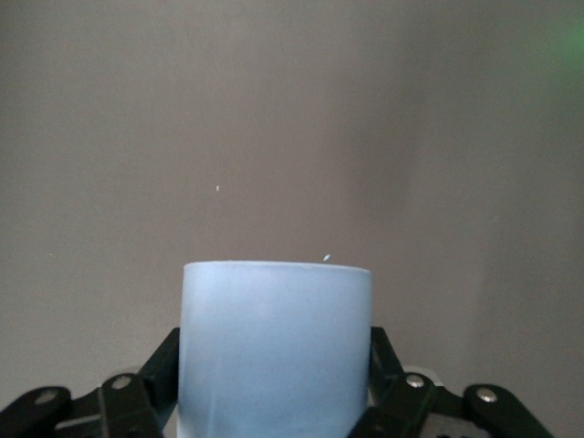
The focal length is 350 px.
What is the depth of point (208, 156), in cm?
41.9
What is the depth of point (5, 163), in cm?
40.3
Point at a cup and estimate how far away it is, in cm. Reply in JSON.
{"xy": [276, 332], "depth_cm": 10.4}
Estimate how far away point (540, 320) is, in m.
0.462
